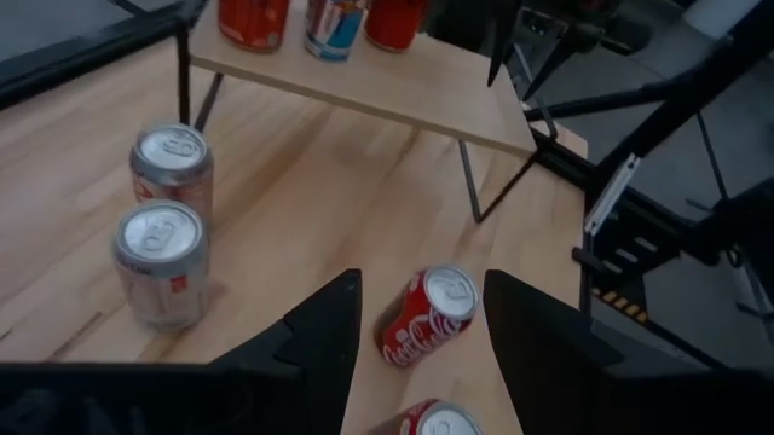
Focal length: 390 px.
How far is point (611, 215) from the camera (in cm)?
74.5
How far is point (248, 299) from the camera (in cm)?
39.8
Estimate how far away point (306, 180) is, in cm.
51.6
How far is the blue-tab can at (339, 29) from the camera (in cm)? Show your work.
Actual size ≈ 5.3 cm
Edges: (307, 27), (357, 31)
Apparent size = √((357 - 307)² + (31 - 27)²) = 50 px
Distance from the camera = focal length · actual size / apparent size = 390 · 5.3 / 50 = 41.3 cm
